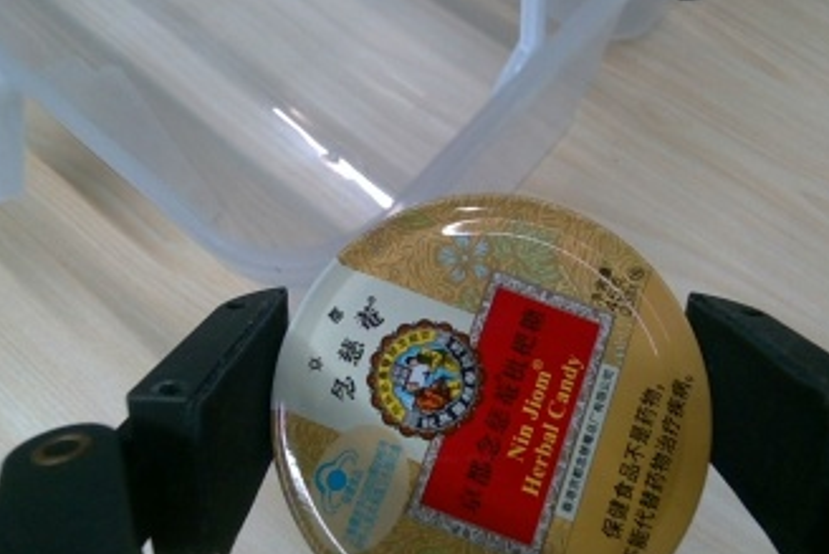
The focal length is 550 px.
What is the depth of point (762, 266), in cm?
24.1
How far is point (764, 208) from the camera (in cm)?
25.1
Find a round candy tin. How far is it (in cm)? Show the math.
Position in the image: (491, 388)
Opposite edges: (276, 388), (706, 388)
Size in the image = 706 - 276 = 430 px
Physical size ≈ 5.8 cm
Depth = focal length * physical size / size in the image = 550 * 5.8 / 430 = 7.4 cm
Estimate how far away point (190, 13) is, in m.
0.283
